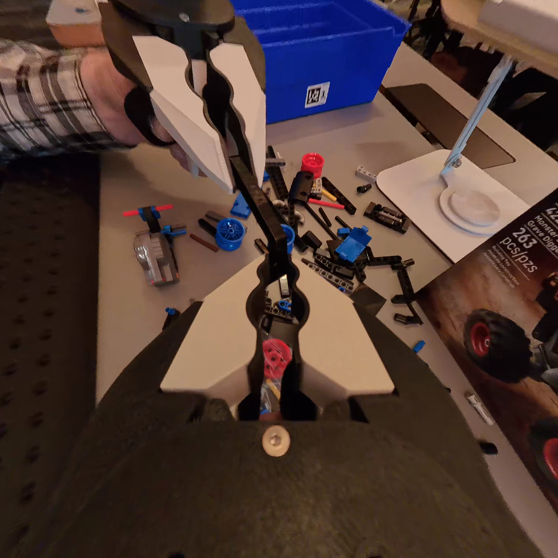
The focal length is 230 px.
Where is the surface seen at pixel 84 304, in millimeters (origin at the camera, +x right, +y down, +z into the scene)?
(-182, 24, 219)

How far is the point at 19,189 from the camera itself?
0.270 meters

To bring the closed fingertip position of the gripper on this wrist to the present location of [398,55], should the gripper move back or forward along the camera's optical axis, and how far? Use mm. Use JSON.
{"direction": "forward", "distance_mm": 384}

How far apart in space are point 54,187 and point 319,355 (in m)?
0.367

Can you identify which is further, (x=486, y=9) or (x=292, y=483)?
(x=486, y=9)

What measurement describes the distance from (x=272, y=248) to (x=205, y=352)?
0.072 metres

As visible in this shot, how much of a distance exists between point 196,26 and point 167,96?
0.209 feet

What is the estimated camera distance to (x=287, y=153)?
0.356 m

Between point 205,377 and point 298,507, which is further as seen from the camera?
point 205,377

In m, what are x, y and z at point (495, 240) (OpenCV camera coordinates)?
(0.152, -0.027, 0.164)

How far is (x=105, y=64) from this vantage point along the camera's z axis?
0.649 ft

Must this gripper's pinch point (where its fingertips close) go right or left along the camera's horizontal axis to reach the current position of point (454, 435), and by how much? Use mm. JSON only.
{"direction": "right", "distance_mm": 40}

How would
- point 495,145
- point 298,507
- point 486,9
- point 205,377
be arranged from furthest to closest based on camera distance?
point 495,145
point 486,9
point 205,377
point 298,507

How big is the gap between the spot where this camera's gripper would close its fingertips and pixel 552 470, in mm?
247

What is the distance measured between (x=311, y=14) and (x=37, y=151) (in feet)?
1.704

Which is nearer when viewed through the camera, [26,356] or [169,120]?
[169,120]

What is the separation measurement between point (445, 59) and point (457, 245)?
2259 millimetres

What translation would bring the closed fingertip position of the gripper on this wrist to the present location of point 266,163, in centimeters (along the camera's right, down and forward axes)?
(-1.8, -14.4, 16.8)

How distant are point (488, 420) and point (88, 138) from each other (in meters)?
0.477

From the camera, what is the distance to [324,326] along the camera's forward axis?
83 mm

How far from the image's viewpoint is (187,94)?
126 millimetres

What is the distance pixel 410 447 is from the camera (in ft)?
0.159

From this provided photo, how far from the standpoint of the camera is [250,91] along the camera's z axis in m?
0.140

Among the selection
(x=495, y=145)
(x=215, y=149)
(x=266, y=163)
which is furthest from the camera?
(x=495, y=145)

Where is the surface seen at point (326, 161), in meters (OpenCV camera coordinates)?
(0.071, -0.177, 0.352)

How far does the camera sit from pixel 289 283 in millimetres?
125

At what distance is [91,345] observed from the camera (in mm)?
208
